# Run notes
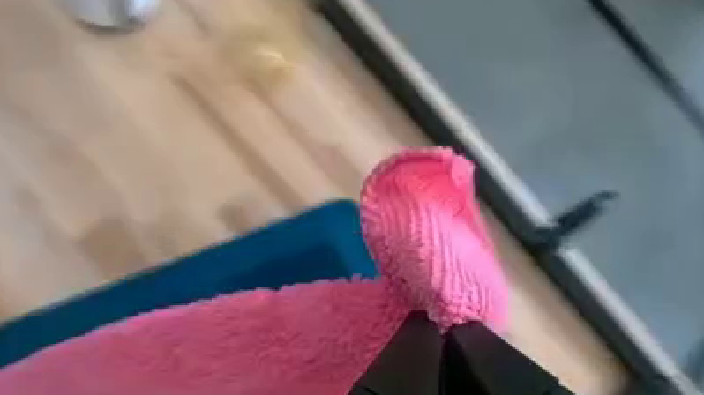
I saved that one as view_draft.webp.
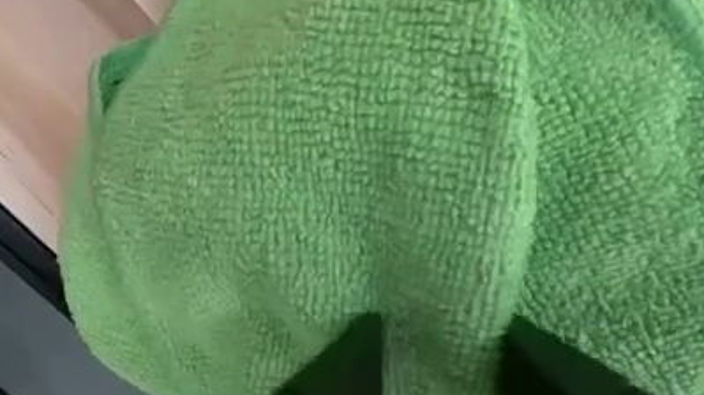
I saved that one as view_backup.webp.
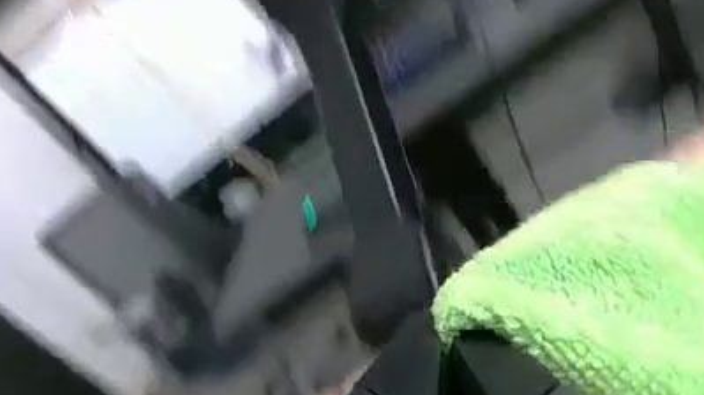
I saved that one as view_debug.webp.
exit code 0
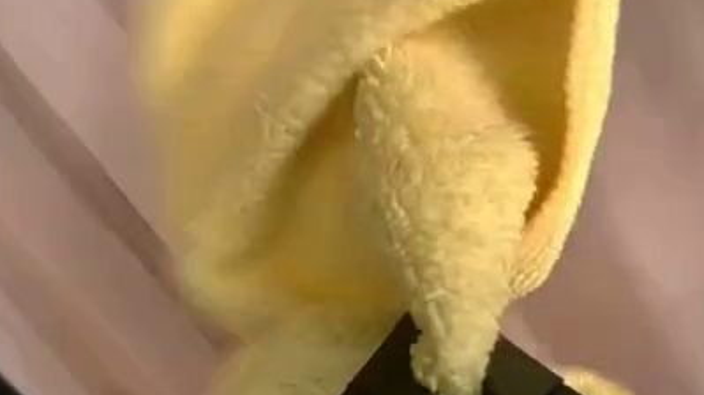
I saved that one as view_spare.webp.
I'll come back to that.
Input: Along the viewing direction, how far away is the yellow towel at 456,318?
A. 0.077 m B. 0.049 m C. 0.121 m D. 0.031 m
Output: A
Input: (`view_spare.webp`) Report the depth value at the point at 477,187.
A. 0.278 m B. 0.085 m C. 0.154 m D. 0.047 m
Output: B
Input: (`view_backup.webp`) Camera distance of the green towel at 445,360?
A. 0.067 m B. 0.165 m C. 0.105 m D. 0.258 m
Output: C
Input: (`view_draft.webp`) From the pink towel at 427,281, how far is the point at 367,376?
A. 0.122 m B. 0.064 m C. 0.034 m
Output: C
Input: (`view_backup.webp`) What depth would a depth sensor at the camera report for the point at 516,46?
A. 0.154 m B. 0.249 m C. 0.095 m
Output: C
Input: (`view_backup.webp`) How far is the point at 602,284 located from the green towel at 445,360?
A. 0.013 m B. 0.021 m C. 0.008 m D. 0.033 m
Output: D
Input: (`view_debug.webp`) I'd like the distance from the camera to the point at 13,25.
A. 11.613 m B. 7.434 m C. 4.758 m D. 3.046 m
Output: D
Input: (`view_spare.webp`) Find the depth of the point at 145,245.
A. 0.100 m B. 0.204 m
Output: B
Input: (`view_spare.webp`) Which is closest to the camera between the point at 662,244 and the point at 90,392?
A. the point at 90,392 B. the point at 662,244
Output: B
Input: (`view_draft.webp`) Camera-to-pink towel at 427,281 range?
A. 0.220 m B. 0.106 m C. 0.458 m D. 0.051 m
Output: B
